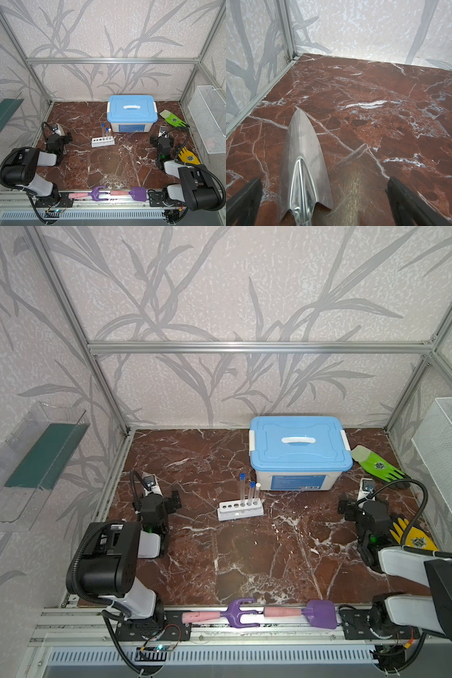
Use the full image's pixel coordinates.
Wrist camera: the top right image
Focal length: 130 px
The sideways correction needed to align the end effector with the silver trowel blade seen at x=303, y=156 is 2.5 centimeters left.
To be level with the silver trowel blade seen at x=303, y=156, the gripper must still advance 6.2 centimeters.
